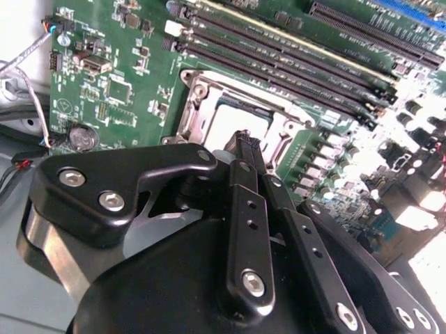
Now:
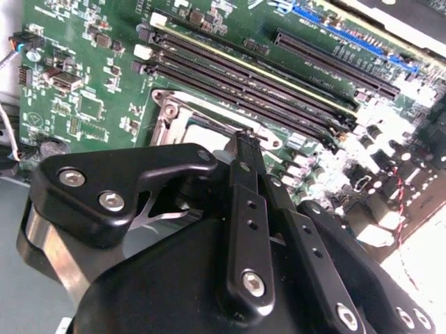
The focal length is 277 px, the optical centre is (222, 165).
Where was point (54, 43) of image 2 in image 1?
[83, 26]
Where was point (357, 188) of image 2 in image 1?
[395, 167]
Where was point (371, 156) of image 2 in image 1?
[410, 133]
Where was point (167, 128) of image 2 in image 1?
[196, 109]
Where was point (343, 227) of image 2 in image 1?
[379, 211]
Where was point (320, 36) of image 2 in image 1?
[357, 5]
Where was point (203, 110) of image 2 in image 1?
[232, 89]
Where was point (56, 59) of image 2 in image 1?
[86, 41]
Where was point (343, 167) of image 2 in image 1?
[379, 147]
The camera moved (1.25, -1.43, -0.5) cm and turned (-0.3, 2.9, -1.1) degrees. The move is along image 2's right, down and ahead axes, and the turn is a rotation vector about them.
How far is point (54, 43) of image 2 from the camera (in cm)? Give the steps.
Same point in image 1: (83, 26)
Lens distortion: small
Without the rotation = (83, 26) rotated by (0.3, -2.9, 1.1) degrees = (67, 18)
Shift in y = 18 - 43 = -25 px
Pixels from centre = 18 - 165 = -147 px
Depth = (focal length * move down - pixels from centre * move ahead) / shift = (277 * (-1.43) - (-147) * (-0.5)) / (-25) = (-396.11 - 73.5) / (-25) = -469.61 / (-25) = 18.8 cm
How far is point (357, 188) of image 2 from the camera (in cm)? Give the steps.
Same point in image 1: (395, 167)
Lens distortion: small
Without the rotation = (395, 167) rotated by (0.3, -2.9, 1.1) degrees = (376, 169)
Shift in x = 376 - 357 = 19 px
Pixels from centre = 376 - 222 = 154 px
Depth = (focal length * move right - pixels from centre * move ahead) / shift = (277 * 1.25 - 154 * (-0.5)) / 19 = (346.25 - (-77)) / 19 = 423.25 / 19 = 22.3 cm
